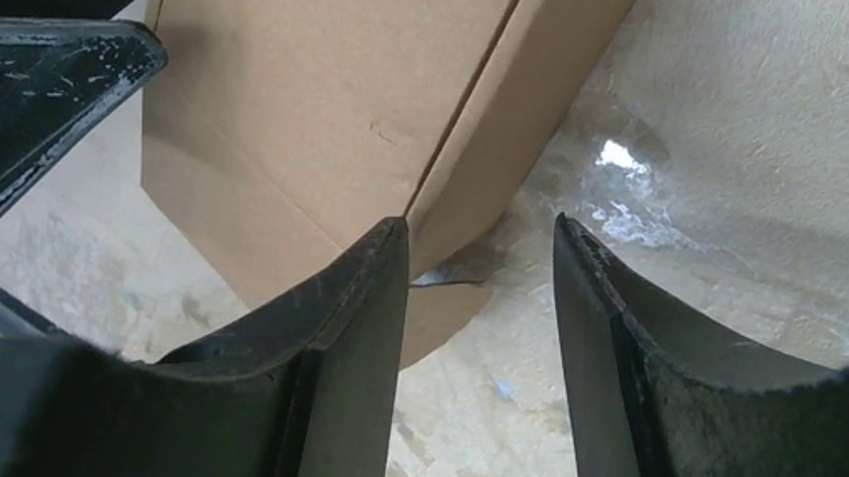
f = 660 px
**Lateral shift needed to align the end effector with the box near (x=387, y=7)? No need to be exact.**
left 20mm

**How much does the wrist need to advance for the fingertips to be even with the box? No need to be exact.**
38mm

